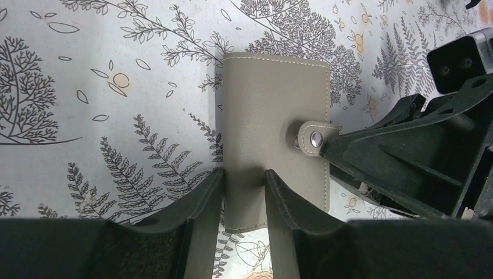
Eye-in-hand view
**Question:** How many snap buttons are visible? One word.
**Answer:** One

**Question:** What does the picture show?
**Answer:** A black gripper is at a grey-beige case with a snap tab, which lies on a white surface patterned with leaves and branches.

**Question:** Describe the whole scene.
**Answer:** A flat, grey-beige case with light stitching along its edges lies on a white surface printed with dark leaves, ferns and branches. A small tab with a round metal snap is at its right side, next to a black gripper part. More dark gripper parts show at the bottom of the view.

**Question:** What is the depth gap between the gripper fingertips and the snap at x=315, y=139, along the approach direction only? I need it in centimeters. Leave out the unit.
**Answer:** 1.6

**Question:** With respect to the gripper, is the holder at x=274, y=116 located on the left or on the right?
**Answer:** right

